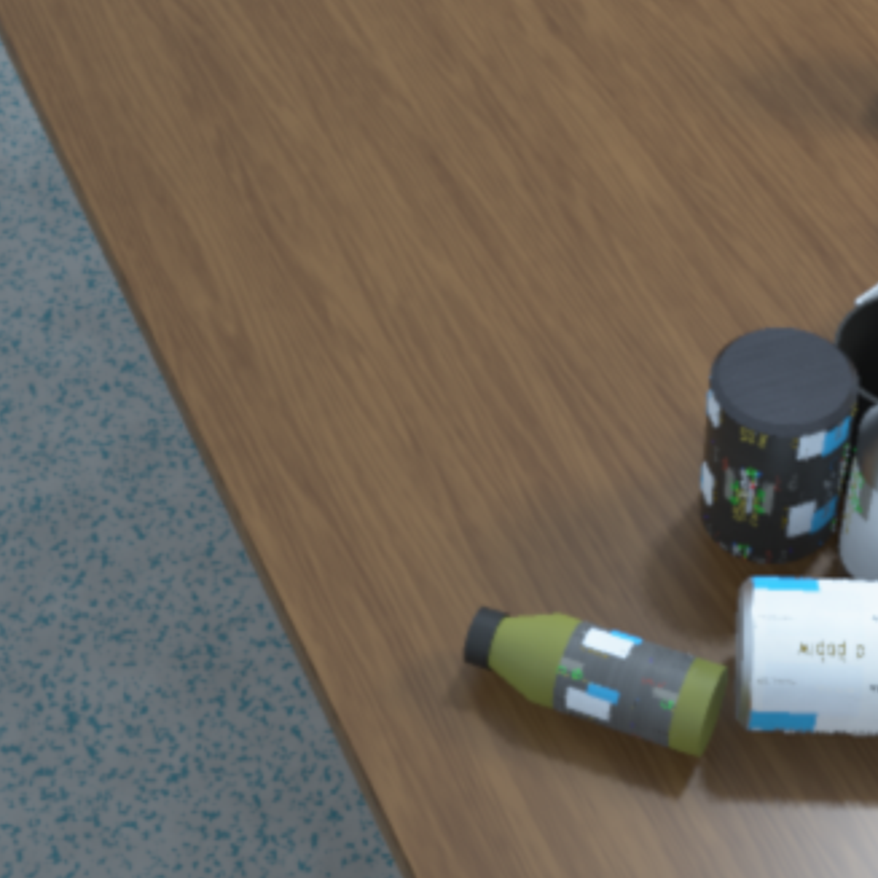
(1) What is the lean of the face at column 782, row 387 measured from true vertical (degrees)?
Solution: Around 90 deg
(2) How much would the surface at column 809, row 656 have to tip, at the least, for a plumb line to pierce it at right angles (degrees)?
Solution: Around 36 deg
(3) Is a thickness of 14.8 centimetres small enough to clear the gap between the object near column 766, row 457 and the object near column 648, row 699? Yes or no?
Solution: No
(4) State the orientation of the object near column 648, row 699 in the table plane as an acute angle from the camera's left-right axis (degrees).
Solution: Around 24 deg
